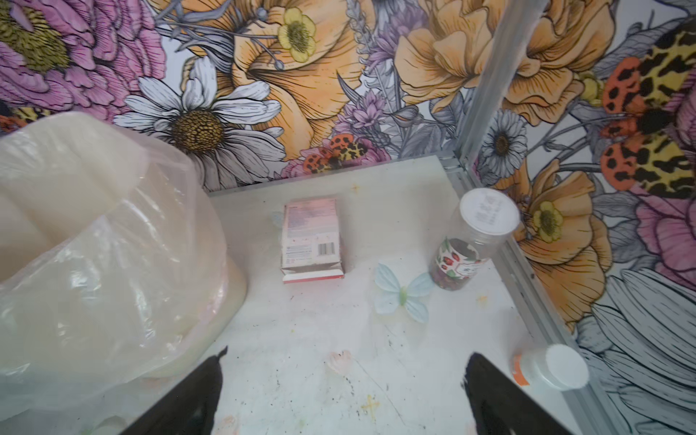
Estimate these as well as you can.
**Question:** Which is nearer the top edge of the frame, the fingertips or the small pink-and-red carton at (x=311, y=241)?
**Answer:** the small pink-and-red carton at (x=311, y=241)

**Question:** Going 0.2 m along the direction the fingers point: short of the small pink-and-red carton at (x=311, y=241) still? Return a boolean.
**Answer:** true

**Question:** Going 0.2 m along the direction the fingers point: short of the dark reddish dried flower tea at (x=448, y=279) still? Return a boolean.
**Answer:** true

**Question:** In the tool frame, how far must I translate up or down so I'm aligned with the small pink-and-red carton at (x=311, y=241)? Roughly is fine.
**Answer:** down 12 cm

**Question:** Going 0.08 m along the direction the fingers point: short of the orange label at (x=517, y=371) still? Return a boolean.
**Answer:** true

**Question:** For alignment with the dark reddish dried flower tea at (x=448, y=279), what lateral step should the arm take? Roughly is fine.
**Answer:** right 16 cm

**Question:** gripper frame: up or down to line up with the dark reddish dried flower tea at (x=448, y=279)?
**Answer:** down

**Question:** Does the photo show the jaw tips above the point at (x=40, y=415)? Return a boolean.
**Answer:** true

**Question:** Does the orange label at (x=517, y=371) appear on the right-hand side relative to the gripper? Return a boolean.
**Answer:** true

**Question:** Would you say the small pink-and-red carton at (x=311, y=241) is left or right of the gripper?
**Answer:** left

